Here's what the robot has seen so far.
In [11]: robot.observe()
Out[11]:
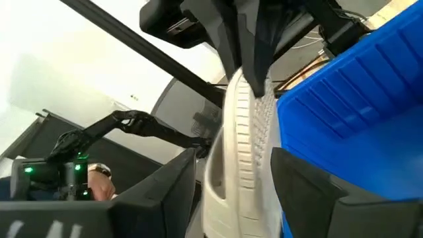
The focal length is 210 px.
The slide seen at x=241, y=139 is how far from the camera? 0.13 meters
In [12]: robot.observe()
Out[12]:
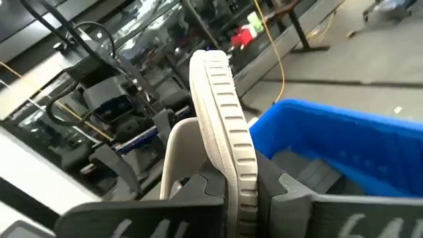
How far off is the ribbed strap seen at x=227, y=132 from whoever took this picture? 0.08 meters
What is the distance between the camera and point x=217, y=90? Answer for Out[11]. 0.68 meters
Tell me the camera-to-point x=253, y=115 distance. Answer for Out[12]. 2.97 meters
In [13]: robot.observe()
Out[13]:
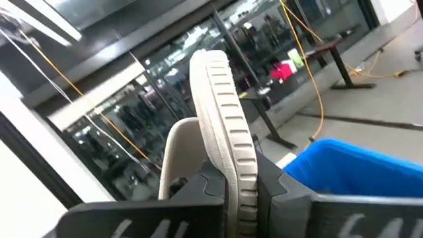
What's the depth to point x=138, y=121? 3.90 meters
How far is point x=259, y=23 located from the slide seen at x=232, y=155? 4.80 meters
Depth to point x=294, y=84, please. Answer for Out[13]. 4.12 meters
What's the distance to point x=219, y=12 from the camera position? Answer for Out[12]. 4.19 meters
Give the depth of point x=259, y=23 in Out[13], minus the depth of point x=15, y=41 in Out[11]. 1.91 meters
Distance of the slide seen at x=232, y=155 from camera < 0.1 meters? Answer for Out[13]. Yep
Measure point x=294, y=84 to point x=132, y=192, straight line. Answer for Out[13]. 3.62 meters
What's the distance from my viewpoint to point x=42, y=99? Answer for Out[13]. 3.38 meters
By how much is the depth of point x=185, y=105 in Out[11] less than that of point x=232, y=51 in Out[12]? 0.63 meters
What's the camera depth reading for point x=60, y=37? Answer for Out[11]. 2.57 meters
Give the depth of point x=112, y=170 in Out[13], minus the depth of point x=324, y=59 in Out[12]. 0.74 meters
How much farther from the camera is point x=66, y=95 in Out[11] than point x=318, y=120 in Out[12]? 2.19 meters
